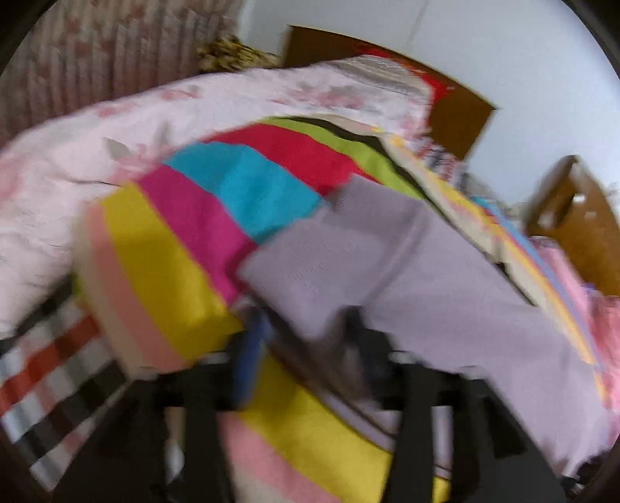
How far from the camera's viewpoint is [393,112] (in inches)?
31.81

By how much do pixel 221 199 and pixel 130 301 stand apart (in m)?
0.099

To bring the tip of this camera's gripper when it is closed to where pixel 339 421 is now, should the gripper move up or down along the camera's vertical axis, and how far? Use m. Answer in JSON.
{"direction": "down", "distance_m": 0.055}

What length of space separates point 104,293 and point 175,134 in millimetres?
334

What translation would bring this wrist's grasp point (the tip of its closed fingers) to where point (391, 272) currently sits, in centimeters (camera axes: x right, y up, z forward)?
(5.0, 2.4, 0.7)

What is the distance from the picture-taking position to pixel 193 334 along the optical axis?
0.119 metres

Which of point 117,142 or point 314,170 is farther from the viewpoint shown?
point 117,142

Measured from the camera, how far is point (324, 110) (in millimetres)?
719

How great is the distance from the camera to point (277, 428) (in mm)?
101

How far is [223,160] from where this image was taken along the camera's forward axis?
20.1cm

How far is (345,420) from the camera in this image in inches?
4.10

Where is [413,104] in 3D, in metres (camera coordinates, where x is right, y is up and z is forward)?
(0.456, 0.652, 0.817)

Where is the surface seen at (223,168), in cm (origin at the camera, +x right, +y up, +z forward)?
(-7.4, 7.5, 19.1)

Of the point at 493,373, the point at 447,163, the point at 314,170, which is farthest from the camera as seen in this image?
the point at 447,163

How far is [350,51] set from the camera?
1.087 m

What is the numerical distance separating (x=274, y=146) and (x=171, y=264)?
0.150 metres

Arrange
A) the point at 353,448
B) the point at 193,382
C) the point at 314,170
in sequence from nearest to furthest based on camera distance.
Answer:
the point at 193,382 < the point at 353,448 < the point at 314,170

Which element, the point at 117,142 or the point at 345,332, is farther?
the point at 117,142

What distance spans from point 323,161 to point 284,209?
0.074 metres

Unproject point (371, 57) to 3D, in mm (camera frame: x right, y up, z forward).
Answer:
(333, 1051, 914)

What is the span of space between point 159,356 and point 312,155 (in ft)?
0.684

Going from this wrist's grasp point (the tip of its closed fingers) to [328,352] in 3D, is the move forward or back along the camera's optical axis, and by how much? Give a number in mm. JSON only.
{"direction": "back", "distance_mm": 21}

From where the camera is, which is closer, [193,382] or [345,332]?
[193,382]

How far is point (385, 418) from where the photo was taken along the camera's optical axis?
0.324ft

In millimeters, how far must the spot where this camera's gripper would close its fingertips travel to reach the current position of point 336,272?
29

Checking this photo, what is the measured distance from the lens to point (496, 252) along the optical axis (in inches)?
10.22
